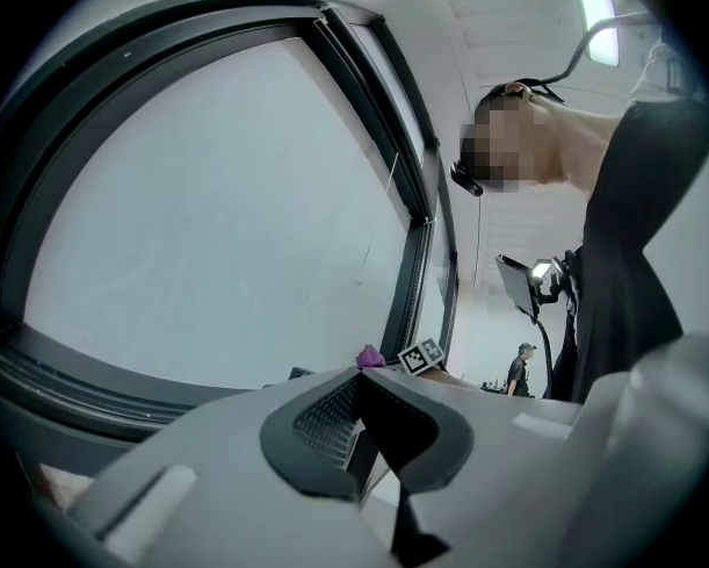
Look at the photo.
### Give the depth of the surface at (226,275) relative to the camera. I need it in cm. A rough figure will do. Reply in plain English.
Relative to the camera, the surface at (226,275) sits at a depth of 22 centimetres.

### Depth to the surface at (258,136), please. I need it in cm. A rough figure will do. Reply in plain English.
In this image, the depth of the surface at (258,136) is roughly 21 centimetres.

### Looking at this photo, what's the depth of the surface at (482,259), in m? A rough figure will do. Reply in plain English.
The distance between the lens and the surface at (482,259) is 2.14 metres.

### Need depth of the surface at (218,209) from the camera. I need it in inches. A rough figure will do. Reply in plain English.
The surface at (218,209) has a depth from the camera of 8 inches.

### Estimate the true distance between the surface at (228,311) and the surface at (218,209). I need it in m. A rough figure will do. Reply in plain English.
The surface at (218,209) lies at a distance from the surface at (228,311) of about 0.14 metres.

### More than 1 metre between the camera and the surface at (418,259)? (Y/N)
N

